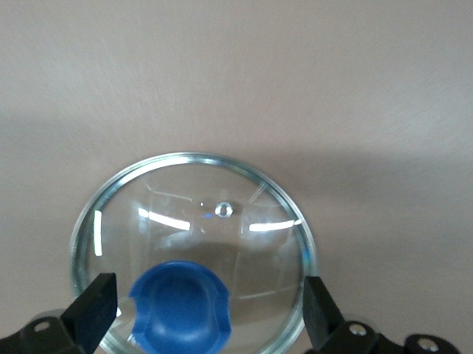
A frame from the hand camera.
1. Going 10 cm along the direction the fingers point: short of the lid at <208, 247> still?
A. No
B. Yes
A
